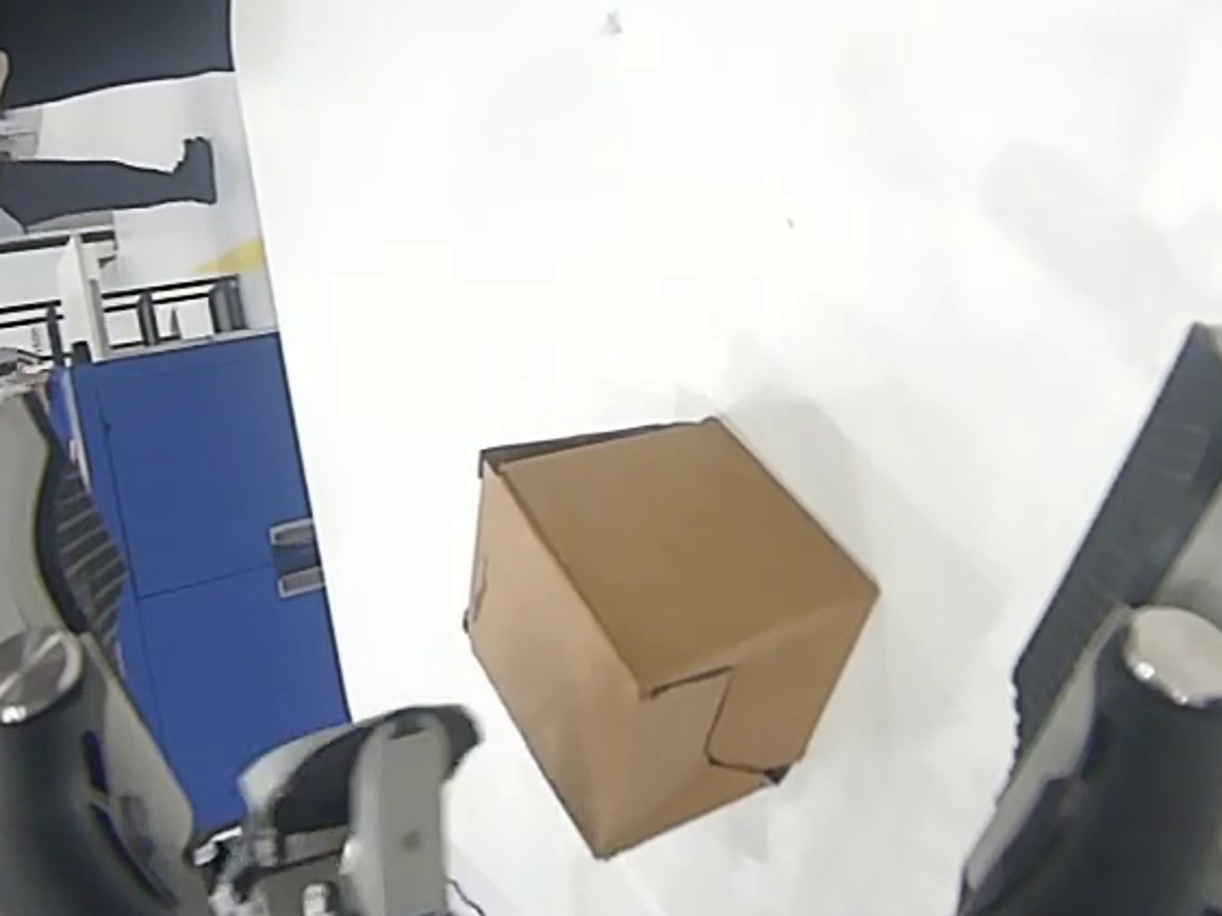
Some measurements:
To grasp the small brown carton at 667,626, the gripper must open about 105 millimetres.
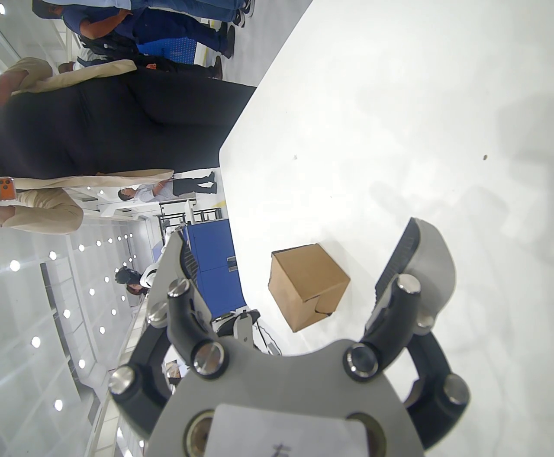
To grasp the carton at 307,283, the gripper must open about 106 millimetres.
